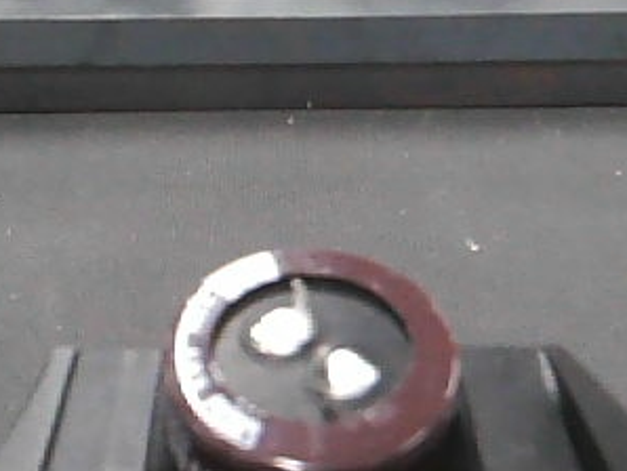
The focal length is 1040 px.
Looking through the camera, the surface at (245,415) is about four inches away.
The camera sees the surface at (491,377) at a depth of four inches.
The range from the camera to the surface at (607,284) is twenty-four inches.
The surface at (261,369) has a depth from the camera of four inches.
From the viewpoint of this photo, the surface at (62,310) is twenty-three inches away.
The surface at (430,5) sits thirty-six inches from the camera.
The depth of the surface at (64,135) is twenty-nine inches.
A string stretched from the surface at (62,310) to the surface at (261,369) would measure twenty inches.
